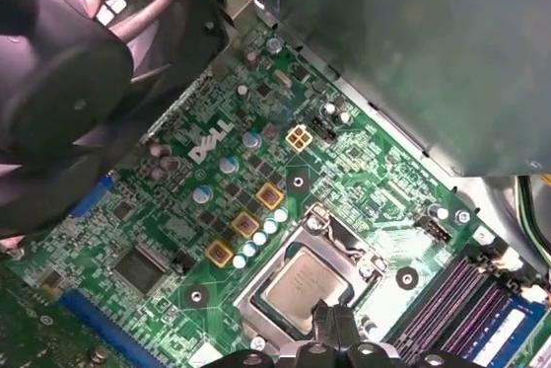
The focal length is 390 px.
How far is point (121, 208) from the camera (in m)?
0.190
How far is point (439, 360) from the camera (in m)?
0.102
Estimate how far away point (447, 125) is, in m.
0.168
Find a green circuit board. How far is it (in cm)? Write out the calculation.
Location: (352, 169)
Opposite edges: (150, 350), (365, 114)
Size in pixels = √((365 - 150)² + (350 - 114)²) = 319 px
True size ≈ 15.9 cm
Depth = focal length · true size / size in pixels = 390 · 15.9 / 319 = 19.4 cm
